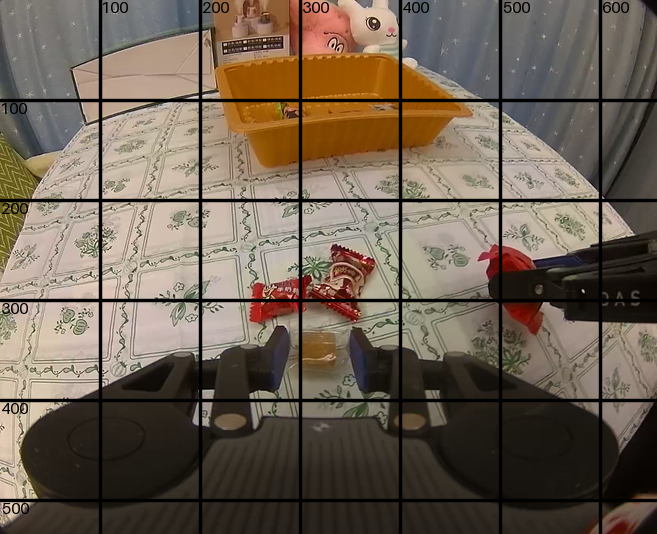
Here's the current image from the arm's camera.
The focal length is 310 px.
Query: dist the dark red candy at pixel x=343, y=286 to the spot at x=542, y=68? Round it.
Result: roughly 109 cm
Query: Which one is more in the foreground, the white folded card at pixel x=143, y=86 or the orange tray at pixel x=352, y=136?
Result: the orange tray
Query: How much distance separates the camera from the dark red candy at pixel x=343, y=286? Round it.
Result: roughly 19 cm
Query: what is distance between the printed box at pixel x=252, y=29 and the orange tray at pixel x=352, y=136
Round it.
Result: roughly 33 cm
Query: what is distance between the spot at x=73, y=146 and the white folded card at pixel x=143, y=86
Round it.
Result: roughly 16 cm
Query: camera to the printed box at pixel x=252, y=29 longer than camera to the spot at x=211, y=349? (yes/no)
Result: yes
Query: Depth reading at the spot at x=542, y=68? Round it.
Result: roughly 66 cm
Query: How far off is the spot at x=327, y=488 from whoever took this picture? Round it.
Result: roughly 4 cm
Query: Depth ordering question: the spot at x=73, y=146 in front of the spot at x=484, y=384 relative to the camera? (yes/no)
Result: no
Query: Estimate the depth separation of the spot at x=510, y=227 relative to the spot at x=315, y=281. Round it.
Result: roughly 5 cm
